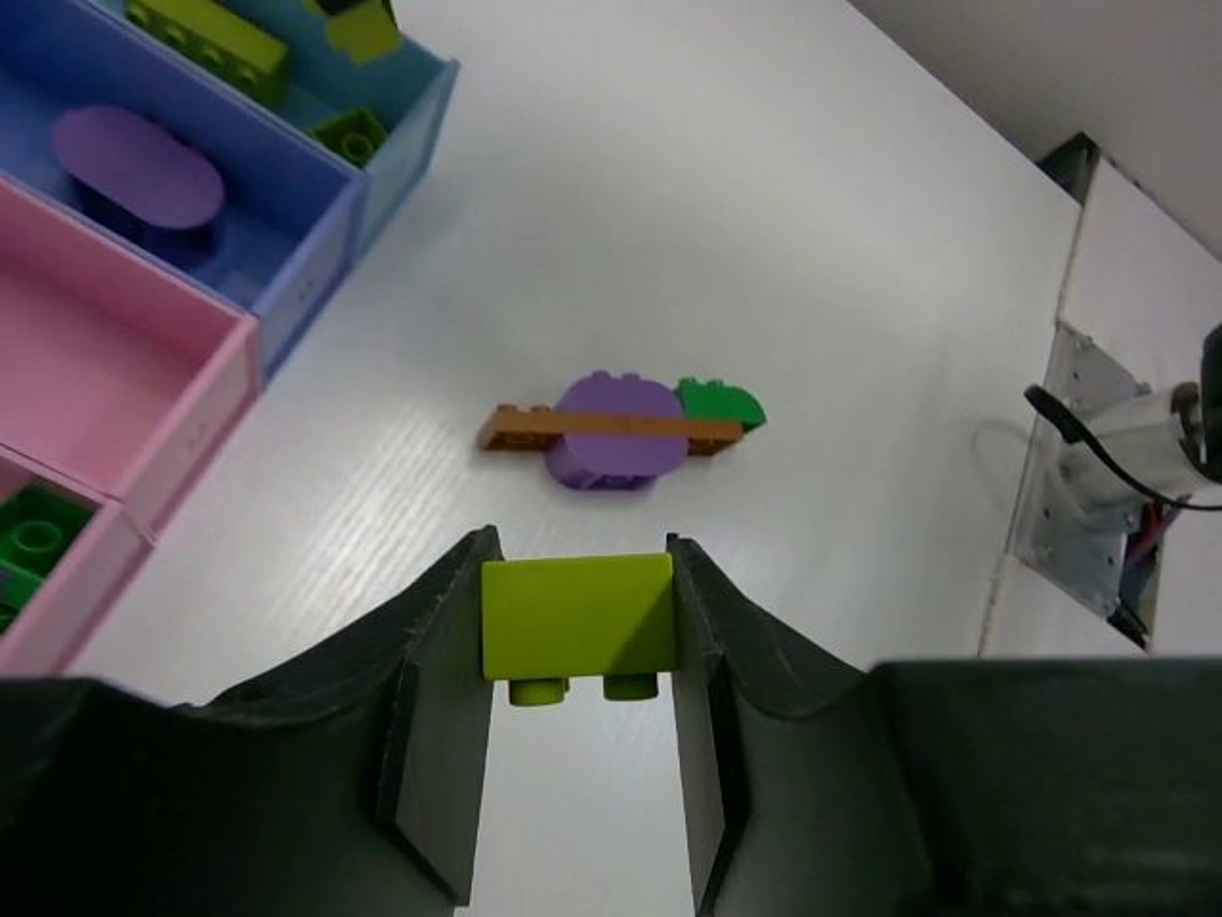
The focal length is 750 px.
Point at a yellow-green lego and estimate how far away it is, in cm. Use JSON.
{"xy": [566, 619], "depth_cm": 12.1}
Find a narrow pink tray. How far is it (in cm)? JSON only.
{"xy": [107, 553], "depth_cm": 24.3}
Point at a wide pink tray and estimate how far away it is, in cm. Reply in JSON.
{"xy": [128, 371], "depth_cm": 30.0}
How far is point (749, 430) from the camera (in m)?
0.39
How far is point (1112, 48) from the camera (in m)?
0.57
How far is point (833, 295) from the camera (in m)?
0.47
